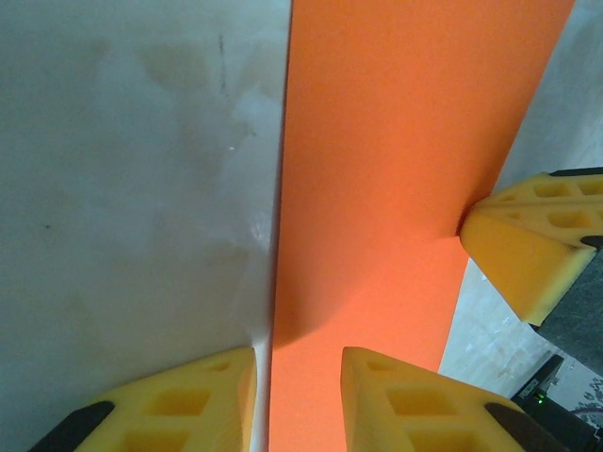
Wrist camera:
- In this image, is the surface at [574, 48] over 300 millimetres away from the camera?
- No
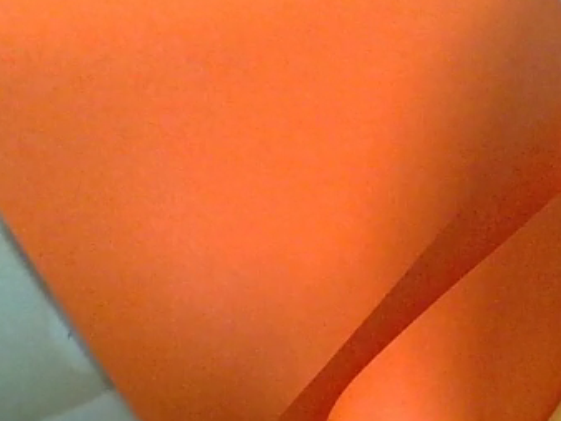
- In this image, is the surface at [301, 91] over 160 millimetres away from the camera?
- No
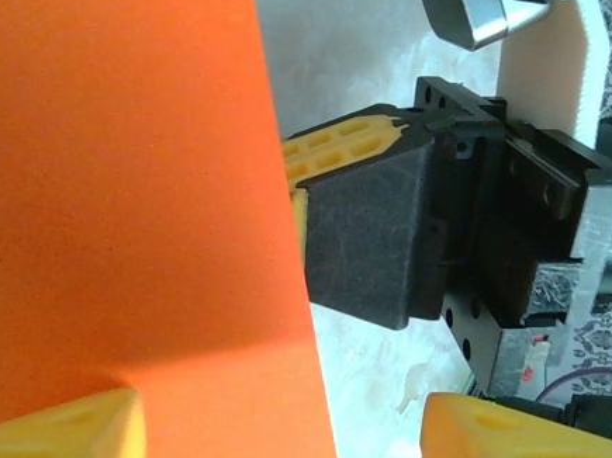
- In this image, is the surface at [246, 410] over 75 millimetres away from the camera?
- Yes
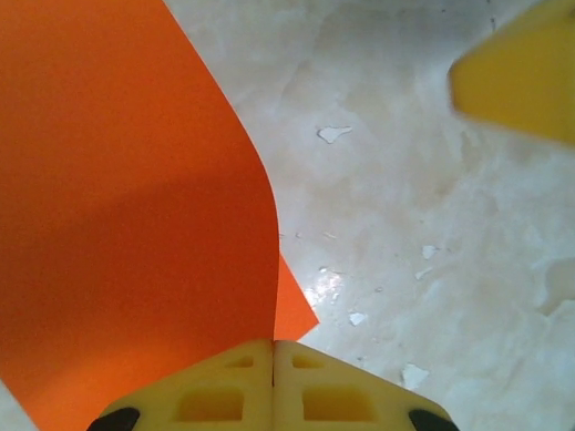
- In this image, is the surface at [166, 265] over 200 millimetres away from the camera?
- No
